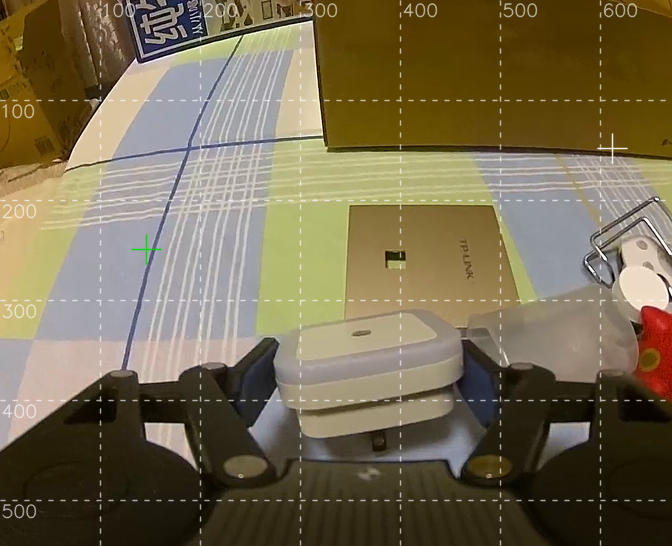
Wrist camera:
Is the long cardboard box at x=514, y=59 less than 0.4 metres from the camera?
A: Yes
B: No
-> A
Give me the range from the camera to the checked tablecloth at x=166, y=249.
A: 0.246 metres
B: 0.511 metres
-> A
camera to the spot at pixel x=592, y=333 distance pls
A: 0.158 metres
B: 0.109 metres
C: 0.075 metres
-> A
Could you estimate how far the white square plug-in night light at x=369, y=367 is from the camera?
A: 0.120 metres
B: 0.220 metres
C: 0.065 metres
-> A
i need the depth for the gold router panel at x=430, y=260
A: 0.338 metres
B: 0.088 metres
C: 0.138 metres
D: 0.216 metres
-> D
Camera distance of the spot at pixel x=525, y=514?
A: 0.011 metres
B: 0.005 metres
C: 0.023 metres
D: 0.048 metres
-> D
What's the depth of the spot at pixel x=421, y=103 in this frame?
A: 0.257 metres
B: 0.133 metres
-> A
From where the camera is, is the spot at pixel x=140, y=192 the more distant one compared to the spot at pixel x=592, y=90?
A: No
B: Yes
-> B
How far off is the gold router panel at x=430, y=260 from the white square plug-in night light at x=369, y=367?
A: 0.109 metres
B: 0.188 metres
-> A
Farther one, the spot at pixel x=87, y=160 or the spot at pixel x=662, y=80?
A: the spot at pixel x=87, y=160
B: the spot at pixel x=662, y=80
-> A
